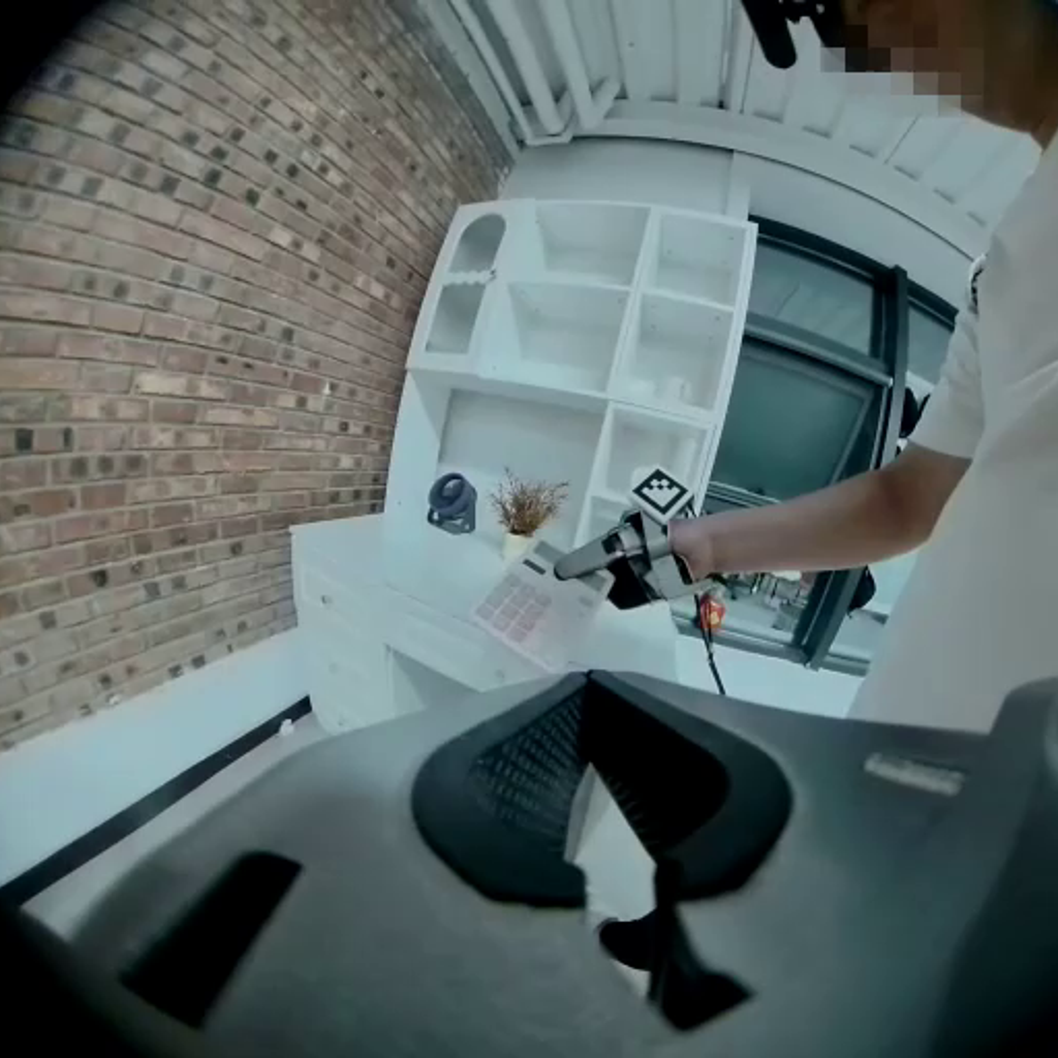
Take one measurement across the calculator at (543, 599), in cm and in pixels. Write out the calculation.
Physical size: about 12.5 cm
Edge pixels: (502, 572), (588, 630)
Apparent size = sqrt((588 - 502)^2 + (630 - 572)^2) = 104 px
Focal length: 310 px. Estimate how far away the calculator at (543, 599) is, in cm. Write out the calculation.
Distance = focal length * physical size / apparent size = 310 * 12.5 / 104 = 37.3 cm
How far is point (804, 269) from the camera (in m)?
1.20
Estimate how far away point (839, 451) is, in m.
1.31
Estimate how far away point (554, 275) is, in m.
1.01
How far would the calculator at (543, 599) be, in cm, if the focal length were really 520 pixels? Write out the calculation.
Distance = focal length * physical size / apparent size = 520 * 12.5 / 104 = 62.5 cm
